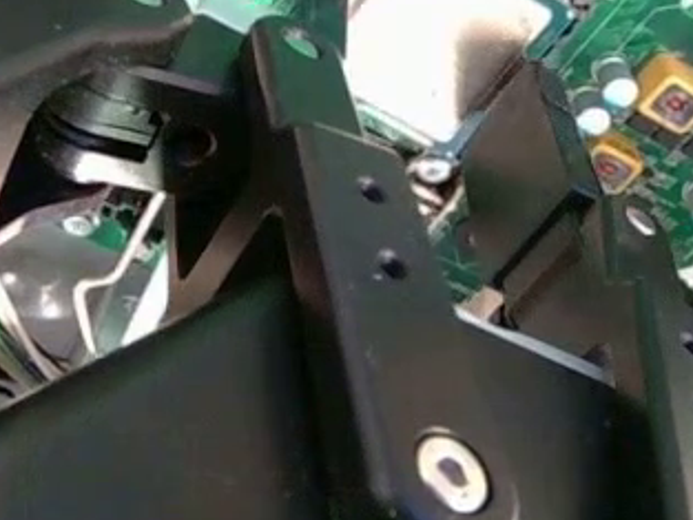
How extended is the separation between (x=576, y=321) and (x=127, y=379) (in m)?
0.065

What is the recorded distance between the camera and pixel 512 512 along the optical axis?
68 millimetres

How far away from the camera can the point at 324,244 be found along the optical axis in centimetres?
8.2

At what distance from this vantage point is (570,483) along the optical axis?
0.083 m

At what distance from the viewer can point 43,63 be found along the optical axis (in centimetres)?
9.1

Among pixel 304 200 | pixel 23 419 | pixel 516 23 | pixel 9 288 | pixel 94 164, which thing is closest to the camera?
pixel 23 419

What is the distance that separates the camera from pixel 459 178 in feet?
0.575

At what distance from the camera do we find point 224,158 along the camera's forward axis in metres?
0.116

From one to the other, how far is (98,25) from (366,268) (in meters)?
0.044

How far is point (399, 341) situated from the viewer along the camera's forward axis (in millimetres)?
76

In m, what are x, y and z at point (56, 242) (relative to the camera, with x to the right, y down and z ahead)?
(-0.070, -0.004, 0.214)

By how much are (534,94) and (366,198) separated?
6.1 cm

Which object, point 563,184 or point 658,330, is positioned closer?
point 658,330

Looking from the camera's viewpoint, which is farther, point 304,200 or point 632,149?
point 632,149

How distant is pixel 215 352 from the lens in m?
0.075

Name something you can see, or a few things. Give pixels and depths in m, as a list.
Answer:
- cpu (446,16): 0.147 m

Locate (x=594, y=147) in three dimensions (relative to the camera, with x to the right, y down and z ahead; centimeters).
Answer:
(4.6, -2.1, 16.3)
